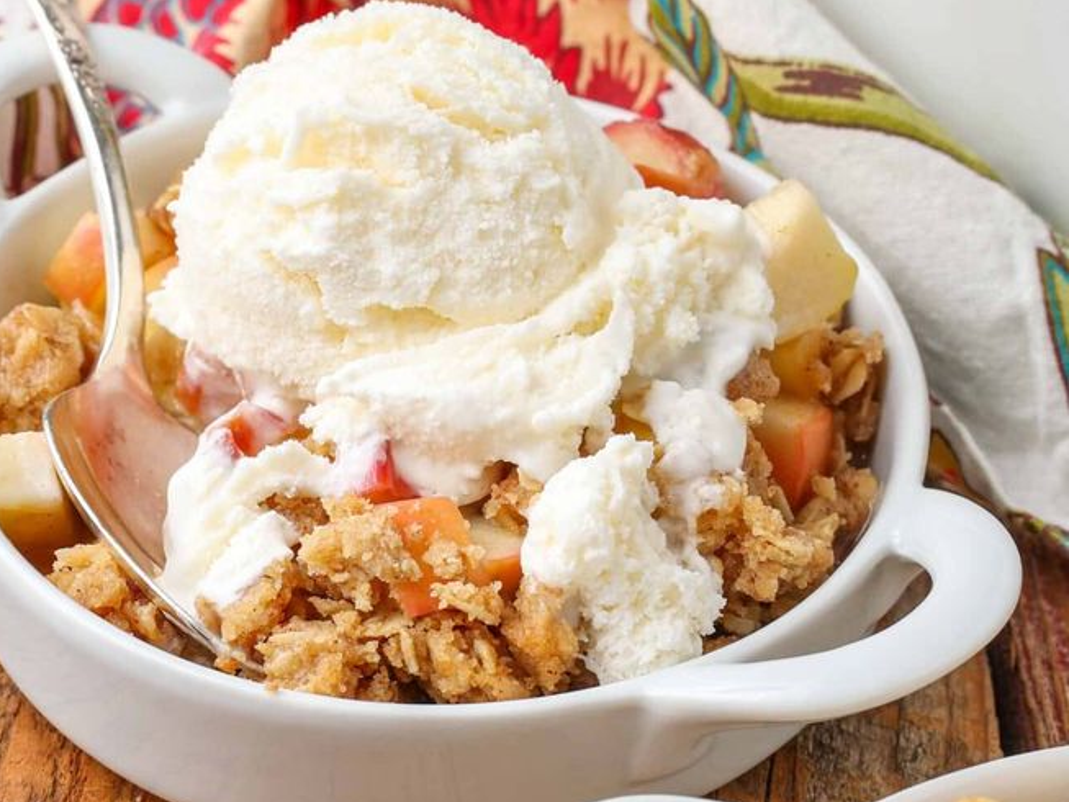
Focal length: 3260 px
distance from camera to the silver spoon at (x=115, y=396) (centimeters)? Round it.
46

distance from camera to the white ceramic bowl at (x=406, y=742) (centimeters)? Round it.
42

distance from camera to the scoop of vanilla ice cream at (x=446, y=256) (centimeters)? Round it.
45

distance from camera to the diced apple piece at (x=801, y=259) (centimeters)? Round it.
47

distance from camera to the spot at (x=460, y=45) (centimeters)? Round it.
47

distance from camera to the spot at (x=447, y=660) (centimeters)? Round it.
42

